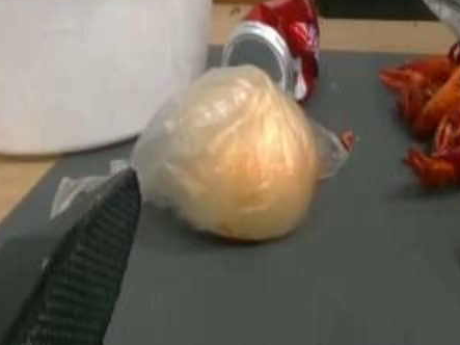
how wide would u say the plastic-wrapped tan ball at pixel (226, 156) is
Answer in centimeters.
About 7.9 centimeters.
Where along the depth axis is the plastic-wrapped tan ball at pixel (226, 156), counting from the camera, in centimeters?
About 22.1 centimeters.
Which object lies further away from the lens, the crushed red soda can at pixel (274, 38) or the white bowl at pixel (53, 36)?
The crushed red soda can.
